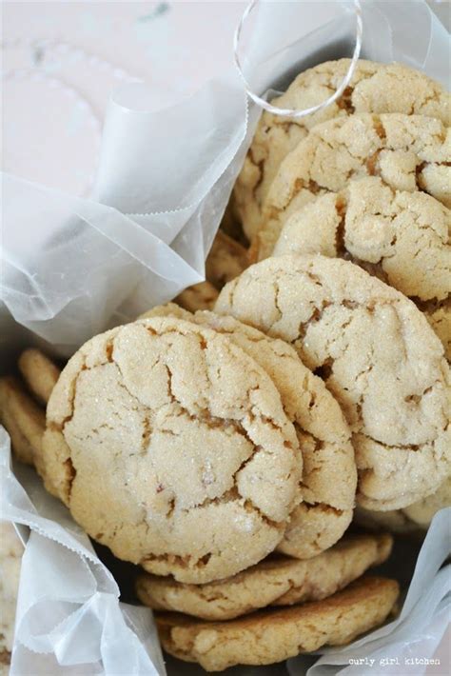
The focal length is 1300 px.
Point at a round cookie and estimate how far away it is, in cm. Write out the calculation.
Pixel: (172, 449)
Opposite edges: (81, 348), (265, 554)
Size in the image = sqrt((265 - 81)^2 + (554 - 348)^2) = 276 px
Actual size ≈ 7.8 cm
Depth = focal length * actual size / size in the image = 1300 * 7.8 / 276 = 36.7 cm
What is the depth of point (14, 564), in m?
0.371
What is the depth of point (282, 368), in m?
0.362
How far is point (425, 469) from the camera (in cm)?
36.4
